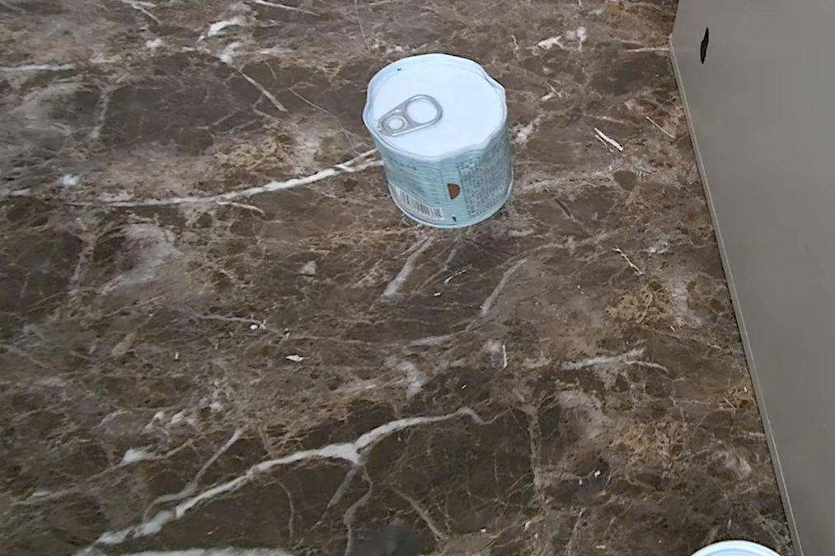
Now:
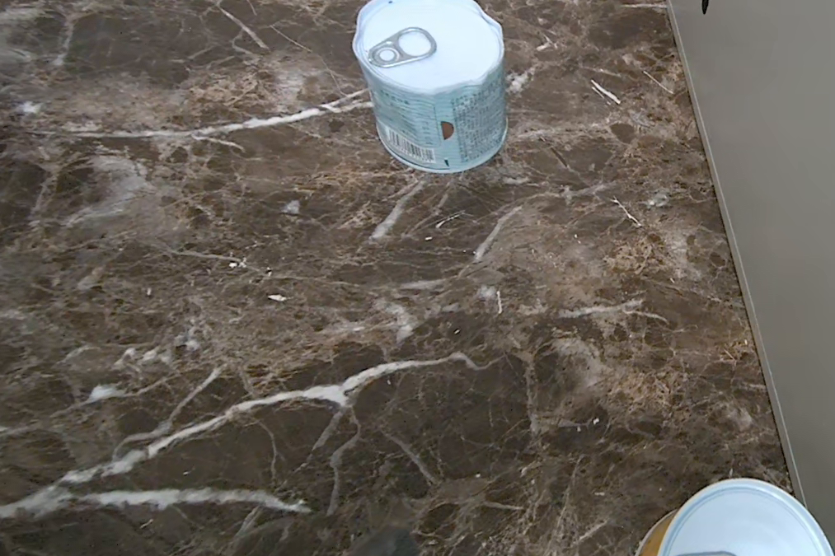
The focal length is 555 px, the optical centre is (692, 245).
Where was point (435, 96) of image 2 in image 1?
[441, 162]
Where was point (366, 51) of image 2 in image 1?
[376, 120]
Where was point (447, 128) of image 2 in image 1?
[454, 189]
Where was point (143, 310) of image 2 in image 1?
[171, 374]
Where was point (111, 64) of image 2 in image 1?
[143, 134]
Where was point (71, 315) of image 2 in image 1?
[106, 381]
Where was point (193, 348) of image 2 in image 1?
[217, 409]
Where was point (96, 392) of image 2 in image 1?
[129, 455]
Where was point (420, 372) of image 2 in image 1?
[429, 428]
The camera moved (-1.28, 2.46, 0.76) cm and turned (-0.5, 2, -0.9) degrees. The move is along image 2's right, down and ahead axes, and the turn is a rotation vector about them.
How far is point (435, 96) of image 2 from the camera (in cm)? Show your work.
In image 1: (441, 162)
Lens distortion: small, but non-square pixels can throw off triangulation
Estimated depth: about 28.4 cm
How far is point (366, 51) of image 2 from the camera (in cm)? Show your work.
In image 1: (376, 120)
Lens distortion: small, but non-square pixels can throw off triangulation
Estimated depth: about 28.3 cm
